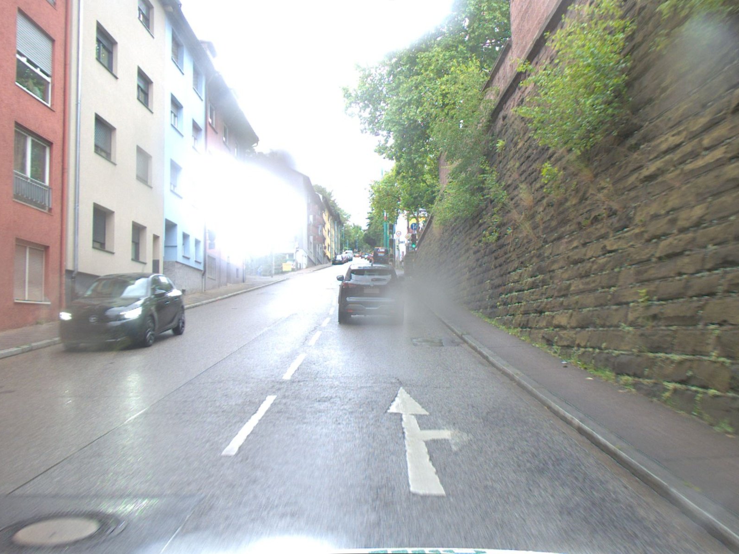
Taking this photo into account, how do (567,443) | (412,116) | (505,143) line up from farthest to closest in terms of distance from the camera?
1. (412,116)
2. (505,143)
3. (567,443)

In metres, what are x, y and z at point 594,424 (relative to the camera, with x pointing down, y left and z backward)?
(1.37, -2.19, -7.21)

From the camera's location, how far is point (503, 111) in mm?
24990

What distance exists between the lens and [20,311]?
18578 mm

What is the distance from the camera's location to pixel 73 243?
21512 mm

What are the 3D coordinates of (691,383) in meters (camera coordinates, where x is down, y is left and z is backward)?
(1.08, -3.39, -7.78)

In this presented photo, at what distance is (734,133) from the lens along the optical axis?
7.72 meters

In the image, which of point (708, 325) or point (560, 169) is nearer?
point (708, 325)

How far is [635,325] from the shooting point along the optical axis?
9.57m

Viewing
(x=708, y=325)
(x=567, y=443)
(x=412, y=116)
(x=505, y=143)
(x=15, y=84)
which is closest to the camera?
(x=567, y=443)

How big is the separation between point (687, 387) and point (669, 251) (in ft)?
5.75

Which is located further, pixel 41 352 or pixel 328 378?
pixel 41 352

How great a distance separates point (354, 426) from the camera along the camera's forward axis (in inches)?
292

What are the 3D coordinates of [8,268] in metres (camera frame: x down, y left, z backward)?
(-0.20, 8.61, -18.02)

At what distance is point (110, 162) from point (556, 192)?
15888 mm

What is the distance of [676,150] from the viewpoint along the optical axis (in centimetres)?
924

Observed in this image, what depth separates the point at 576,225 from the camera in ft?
43.3

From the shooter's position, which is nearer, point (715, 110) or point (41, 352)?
point (715, 110)

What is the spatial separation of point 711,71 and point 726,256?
2.43m

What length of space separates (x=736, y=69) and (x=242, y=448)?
6.34m

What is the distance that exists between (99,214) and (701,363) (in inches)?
827

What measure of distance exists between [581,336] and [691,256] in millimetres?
3698

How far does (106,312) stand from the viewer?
1500 centimetres
